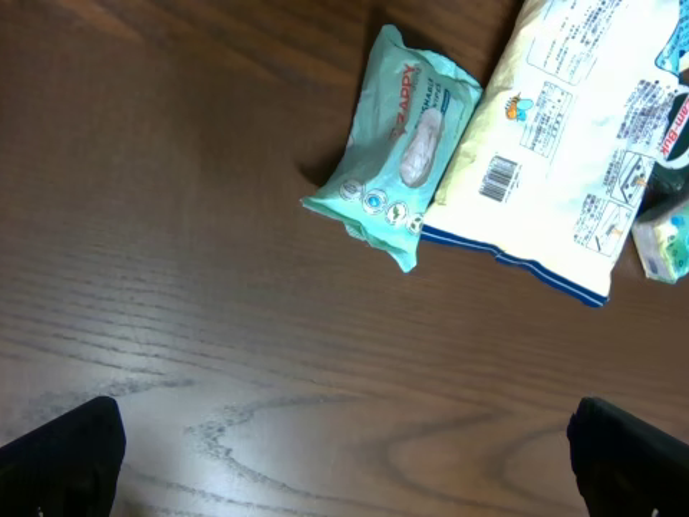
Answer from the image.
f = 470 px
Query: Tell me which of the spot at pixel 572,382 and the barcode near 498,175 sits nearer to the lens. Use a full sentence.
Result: Between the spot at pixel 572,382 and the barcode near 498,175, the one more in the foreground is the barcode near 498,175.
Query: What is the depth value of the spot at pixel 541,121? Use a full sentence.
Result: By my estimate, the spot at pixel 541,121 is 26.8 cm from the camera.
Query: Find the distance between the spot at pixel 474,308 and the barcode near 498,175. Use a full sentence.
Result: Going straight from the spot at pixel 474,308 to the barcode near 498,175 covers 9.6 cm.
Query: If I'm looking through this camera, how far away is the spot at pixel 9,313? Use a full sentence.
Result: From the viewpoint of this photo, the spot at pixel 9,313 is 24.4 cm away.
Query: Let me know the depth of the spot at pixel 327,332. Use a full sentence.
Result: By my estimate, the spot at pixel 327,332 is 29.4 cm from the camera.
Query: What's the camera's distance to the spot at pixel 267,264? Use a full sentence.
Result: The spot at pixel 267,264 has a depth from the camera of 27.8 cm.
